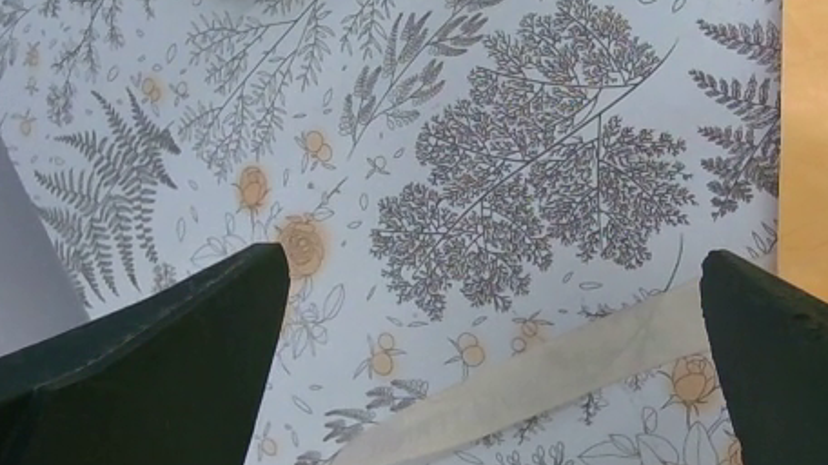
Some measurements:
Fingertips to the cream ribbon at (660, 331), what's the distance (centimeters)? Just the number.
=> 14.4
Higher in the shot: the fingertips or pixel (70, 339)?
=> the fingertips
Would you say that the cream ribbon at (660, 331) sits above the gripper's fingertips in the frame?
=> no
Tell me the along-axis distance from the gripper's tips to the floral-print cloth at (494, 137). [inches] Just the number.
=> 4.7
